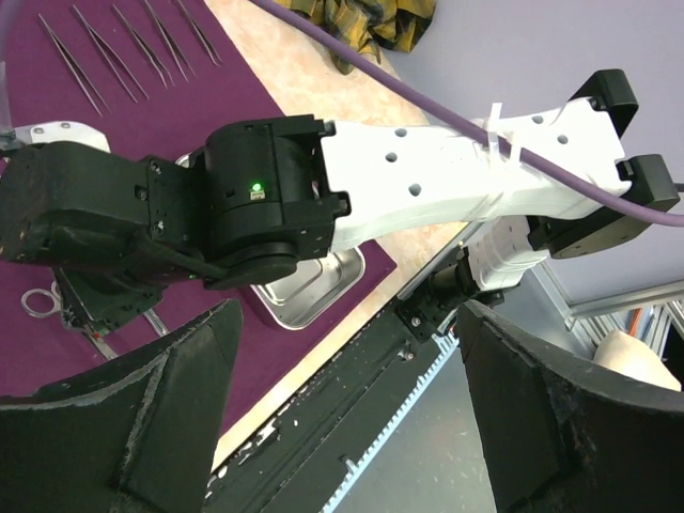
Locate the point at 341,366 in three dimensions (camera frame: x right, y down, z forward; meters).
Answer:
(-0.008, 0.143, 0.549)

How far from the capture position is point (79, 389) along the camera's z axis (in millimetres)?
73

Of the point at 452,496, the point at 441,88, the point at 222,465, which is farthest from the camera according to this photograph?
the point at 441,88

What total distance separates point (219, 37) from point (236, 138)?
19.07 inches

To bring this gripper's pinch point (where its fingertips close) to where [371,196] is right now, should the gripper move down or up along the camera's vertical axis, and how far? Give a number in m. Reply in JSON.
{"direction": "up", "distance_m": 0.051}

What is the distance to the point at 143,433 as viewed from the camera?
3.15 inches

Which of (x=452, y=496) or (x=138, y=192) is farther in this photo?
(x=452, y=496)

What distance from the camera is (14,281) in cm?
38.8

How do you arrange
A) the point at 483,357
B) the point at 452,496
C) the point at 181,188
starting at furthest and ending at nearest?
the point at 452,496 > the point at 181,188 > the point at 483,357

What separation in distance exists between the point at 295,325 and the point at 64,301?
0.754 feet

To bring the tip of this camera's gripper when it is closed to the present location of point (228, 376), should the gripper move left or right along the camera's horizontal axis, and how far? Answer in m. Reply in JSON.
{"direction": "left", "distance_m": 0.039}

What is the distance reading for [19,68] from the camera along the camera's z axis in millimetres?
449

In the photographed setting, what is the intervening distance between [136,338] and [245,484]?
0.19 metres

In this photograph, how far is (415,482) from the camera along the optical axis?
54.7 cm

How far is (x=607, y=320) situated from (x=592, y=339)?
0.09 metres

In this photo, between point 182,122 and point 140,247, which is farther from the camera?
point 182,122

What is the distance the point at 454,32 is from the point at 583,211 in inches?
25.29

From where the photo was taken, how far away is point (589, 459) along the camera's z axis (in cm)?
6.7

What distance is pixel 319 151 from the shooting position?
8.80 inches

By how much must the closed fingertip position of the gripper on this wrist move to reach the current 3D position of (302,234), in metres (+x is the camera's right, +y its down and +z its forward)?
(-0.024, -0.031, 0.065)

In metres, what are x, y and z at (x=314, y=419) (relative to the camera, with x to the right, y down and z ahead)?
(-0.040, 0.197, 0.505)

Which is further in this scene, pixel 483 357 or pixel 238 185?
pixel 238 185

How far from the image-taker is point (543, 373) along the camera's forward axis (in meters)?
0.08

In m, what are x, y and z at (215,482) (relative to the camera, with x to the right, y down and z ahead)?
(-0.136, 0.232, 0.426)

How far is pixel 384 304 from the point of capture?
0.62m

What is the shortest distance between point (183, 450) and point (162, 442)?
0.01m

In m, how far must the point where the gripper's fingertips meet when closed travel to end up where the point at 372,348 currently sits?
0.45
